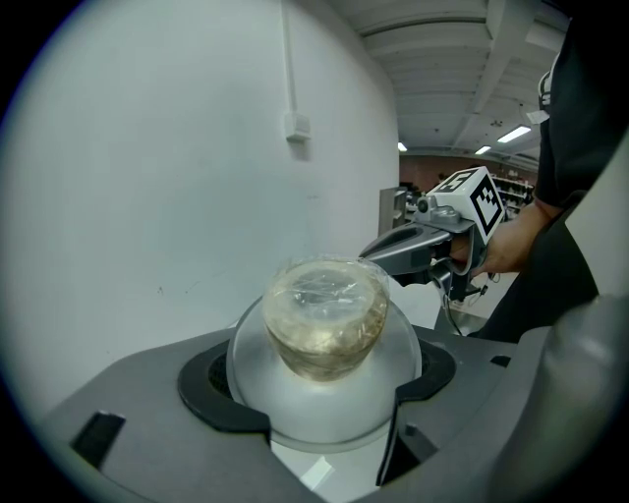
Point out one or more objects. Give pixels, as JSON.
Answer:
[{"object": "frosted round shell", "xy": [325, 319]}]

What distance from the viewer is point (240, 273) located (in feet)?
1.396

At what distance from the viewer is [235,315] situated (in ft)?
1.418

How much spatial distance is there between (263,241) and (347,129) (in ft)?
2.526

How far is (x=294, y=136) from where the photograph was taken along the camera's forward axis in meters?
0.423

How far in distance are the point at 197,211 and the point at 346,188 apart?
72.6 cm

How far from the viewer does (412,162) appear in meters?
4.466

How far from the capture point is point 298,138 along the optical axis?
0.446 metres

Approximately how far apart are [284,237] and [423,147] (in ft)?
21.115

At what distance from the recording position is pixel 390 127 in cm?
130.9

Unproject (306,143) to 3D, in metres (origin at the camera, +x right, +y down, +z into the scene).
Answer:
(-0.041, -0.420, 0.503)

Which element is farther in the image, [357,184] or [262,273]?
[357,184]

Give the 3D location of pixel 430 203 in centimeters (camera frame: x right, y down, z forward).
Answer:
(15.2, -6.4, 16.4)

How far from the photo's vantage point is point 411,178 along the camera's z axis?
471.0 cm

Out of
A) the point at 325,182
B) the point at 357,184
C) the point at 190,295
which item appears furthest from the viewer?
the point at 357,184

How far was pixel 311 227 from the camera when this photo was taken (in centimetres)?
63.7

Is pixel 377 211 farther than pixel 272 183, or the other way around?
pixel 377 211

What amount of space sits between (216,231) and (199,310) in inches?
9.07
